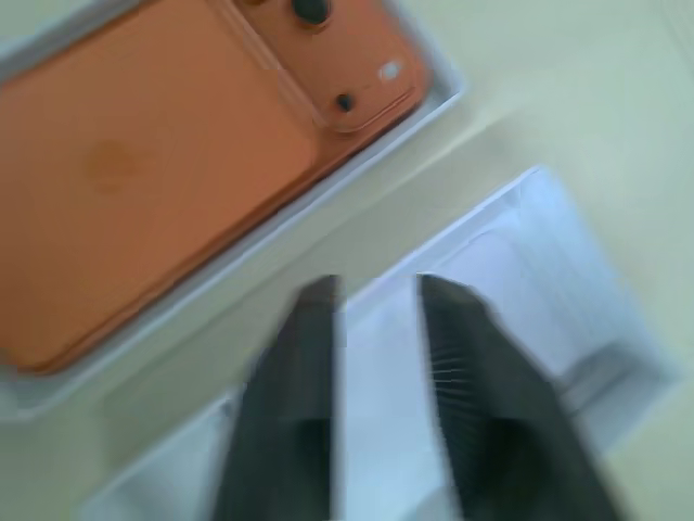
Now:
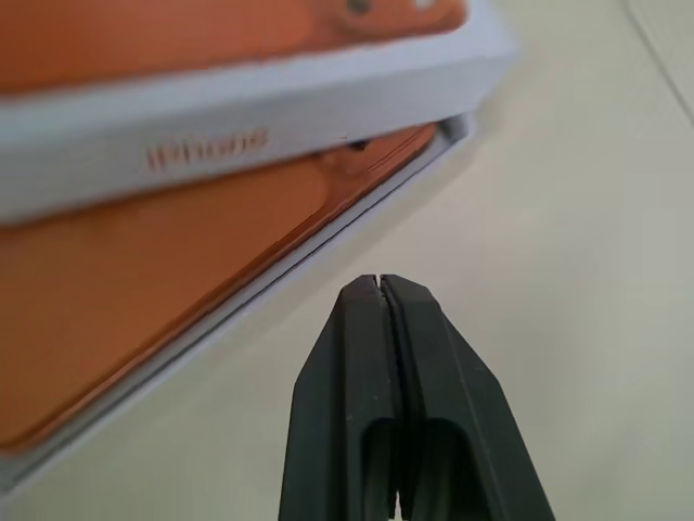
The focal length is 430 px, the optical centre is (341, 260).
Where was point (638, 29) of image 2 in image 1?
out of view
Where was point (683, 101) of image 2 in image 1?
out of view
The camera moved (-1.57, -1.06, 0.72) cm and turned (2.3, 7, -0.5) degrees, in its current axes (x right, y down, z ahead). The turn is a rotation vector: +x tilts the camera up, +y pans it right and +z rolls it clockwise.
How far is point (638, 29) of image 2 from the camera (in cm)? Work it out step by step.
Same point in image 1: out of view, so can't triangulate
Estimated depth ≈ 21.4 cm
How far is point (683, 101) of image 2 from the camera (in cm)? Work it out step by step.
Same point in image 1: out of view, so can't triangulate
Estimated depth ≈ 21.7 cm
